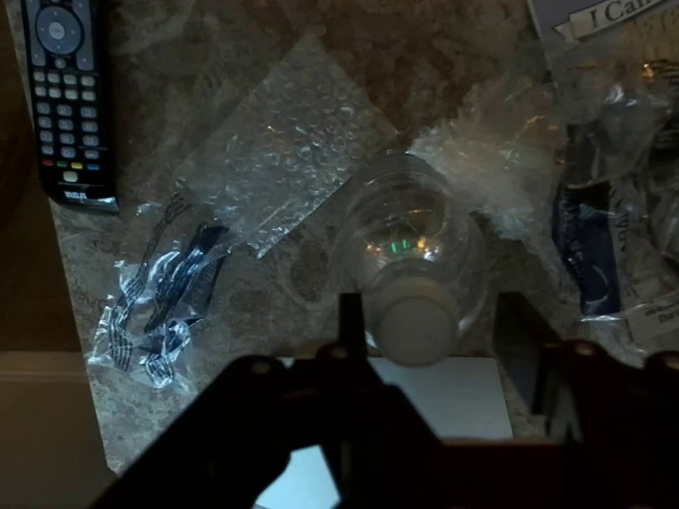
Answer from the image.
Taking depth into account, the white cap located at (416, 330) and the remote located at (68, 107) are 27.1 cm apart.
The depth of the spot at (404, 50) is 31.8 cm.
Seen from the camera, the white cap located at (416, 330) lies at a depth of 16.4 cm.
